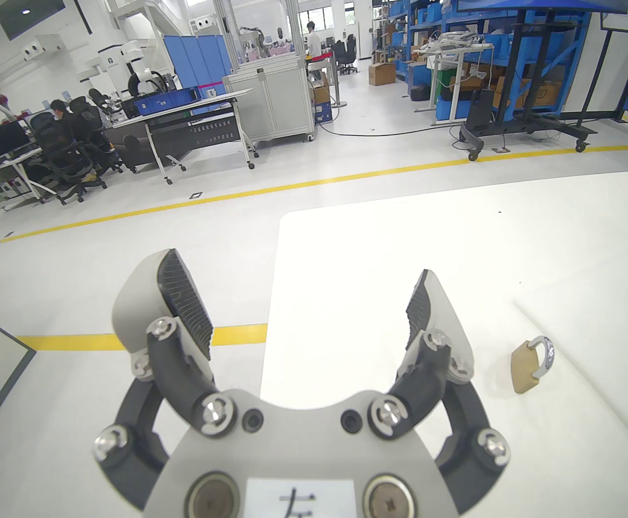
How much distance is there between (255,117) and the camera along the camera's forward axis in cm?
293.6

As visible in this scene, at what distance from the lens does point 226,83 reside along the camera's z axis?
8.806 ft

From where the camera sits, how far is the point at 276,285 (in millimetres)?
376

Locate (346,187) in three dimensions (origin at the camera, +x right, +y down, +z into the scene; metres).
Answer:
(0.354, -0.624, 2.023)

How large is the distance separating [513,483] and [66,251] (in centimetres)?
312.2

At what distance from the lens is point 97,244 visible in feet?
6.83

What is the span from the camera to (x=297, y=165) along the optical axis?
8.320 feet

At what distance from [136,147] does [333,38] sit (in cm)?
608.9

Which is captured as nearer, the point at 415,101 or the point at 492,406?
the point at 492,406

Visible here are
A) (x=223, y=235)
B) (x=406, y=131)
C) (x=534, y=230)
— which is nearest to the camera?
(x=534, y=230)

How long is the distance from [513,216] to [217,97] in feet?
9.21

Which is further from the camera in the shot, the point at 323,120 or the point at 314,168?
the point at 323,120

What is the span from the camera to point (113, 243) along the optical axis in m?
2.04

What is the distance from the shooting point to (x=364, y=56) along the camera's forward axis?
659.4 cm

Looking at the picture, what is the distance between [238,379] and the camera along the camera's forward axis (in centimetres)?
100.3

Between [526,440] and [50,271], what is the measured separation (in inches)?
117.73

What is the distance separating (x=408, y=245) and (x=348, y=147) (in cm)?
262.8

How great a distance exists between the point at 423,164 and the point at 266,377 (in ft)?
7.69

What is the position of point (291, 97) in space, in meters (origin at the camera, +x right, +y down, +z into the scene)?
(-0.165, -1.967, 2.799)

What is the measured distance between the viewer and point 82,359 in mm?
1213

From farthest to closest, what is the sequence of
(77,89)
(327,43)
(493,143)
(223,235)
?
(327,43) > (77,89) > (493,143) > (223,235)

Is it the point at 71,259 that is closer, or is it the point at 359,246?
the point at 359,246

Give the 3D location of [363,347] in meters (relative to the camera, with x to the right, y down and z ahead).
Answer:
(0.072, 0.108, 0.287)
